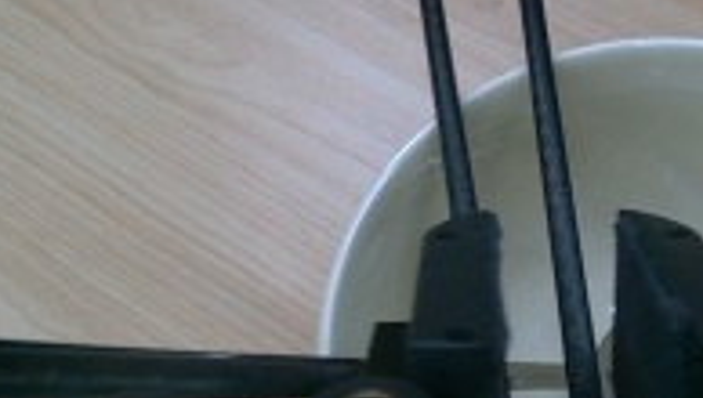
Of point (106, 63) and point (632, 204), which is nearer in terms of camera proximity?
point (632, 204)

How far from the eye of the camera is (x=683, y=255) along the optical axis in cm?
8.5

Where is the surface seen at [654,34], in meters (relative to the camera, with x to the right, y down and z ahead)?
(0.096, -0.053, 0.239)

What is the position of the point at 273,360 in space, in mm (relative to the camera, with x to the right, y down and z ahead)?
(-10, 21, 106)

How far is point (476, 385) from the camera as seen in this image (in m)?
0.073

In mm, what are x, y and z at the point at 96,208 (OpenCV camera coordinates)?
(-75, 3, 253)

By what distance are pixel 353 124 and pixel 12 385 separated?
15.4cm

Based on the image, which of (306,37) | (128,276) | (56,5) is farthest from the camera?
(56,5)

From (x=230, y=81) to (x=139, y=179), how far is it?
0.140 feet

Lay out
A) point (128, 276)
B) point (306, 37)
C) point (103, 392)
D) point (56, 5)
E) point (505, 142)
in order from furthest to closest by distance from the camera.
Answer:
point (56, 5) → point (306, 37) → point (128, 276) → point (505, 142) → point (103, 392)

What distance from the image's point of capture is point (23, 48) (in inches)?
11.64

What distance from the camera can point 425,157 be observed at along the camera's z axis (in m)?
0.152

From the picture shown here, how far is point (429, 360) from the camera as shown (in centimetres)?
7.4

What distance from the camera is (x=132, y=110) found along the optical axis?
0.270 m

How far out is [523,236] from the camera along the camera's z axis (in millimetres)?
170

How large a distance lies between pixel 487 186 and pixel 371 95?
9.6cm

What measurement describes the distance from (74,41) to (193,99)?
5.6 cm

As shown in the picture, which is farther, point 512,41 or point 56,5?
point 56,5

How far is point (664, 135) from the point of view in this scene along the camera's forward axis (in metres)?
0.161

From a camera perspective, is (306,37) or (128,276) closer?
(128,276)

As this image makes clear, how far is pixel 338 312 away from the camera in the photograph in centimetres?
13.8

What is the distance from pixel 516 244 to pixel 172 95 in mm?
142

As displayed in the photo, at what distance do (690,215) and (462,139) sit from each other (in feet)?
0.204
